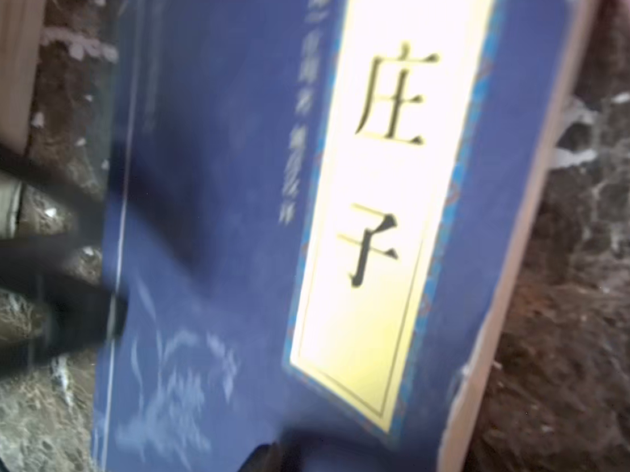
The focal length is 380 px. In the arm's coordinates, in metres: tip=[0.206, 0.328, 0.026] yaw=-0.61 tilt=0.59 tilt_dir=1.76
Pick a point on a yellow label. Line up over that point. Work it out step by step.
Yellow label: at (369, 184)
Where the gripper would land: (365, 465)
Error right in the image ≈ 0.007 m
Error up in the image ≈ 0.063 m
Image right, in the arm's axes = (cos(yaw), sin(yaw)) = (cos(-0.61), sin(-0.61)) = (0.820, -0.573)
Image up, in the arm's axes = (-sin(yaw), cos(yaw)) = (0.573, 0.820)
Move = error right × image right + error up × image up = 0.007 × (0.820, -0.573) + 0.063 × (0.573, 0.820) = (0.042, 0.048) m
New position = tip + move = (0.206, 0.328) + (0.042, 0.048) = (0.248, 0.376) m
Length of the move = √(0.042² + 0.048²) = 0.064 m
Lined up before moving (within 0.02 m)? 0.064 ≥ 0.02, so no
